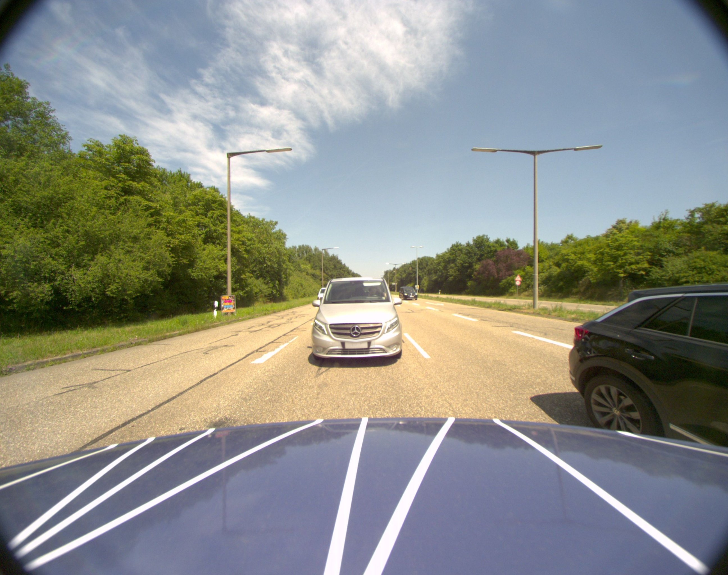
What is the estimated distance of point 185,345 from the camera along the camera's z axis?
8.08m

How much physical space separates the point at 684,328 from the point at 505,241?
5138cm

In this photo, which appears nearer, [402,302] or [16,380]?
[16,380]

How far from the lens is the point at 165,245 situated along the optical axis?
1337cm

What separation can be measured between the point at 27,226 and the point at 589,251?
42745 mm

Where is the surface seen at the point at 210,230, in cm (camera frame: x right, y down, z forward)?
(-1139, -442, 1882)

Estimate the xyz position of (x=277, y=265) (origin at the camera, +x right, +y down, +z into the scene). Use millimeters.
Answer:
(-10720, -3026, 31204)

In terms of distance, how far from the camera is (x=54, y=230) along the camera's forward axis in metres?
8.96

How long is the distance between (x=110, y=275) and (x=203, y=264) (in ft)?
22.7

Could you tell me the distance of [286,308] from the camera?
20941 mm

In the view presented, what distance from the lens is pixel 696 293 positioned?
1889 cm

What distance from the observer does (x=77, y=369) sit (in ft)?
18.9

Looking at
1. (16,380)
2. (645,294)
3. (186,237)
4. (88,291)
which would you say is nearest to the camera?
(16,380)

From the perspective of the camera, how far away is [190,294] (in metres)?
17.0

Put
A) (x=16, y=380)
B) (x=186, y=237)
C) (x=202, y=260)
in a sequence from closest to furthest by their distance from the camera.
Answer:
(x=16, y=380)
(x=186, y=237)
(x=202, y=260)

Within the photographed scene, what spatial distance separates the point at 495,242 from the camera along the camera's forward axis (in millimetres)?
47986

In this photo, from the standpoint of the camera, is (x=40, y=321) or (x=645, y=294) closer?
(x=40, y=321)

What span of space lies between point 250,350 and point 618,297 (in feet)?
106

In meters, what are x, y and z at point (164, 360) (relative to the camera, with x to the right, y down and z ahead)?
(-4.95, 1.73, 6.30)

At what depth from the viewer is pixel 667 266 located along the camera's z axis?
69.0 feet

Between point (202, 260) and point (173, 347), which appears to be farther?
point (202, 260)

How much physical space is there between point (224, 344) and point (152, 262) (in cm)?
667

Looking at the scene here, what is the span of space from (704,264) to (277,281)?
3807cm
